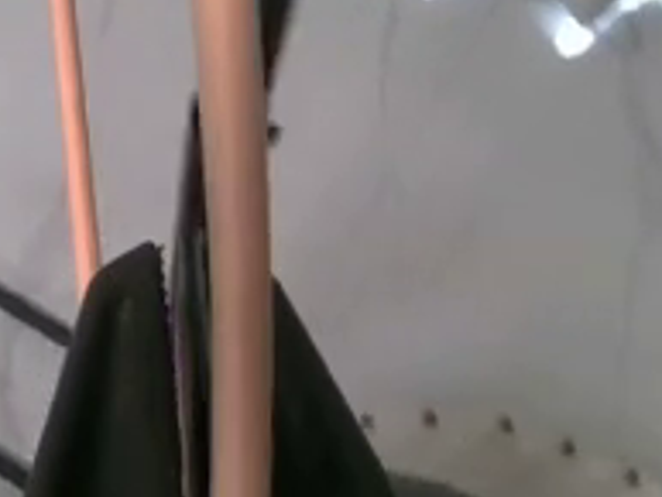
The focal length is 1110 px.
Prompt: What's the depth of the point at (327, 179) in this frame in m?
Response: 1.23 m

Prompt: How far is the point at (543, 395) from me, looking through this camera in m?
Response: 1.19 m

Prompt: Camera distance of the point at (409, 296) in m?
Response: 1.20 m

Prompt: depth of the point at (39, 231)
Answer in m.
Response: 1.15 m

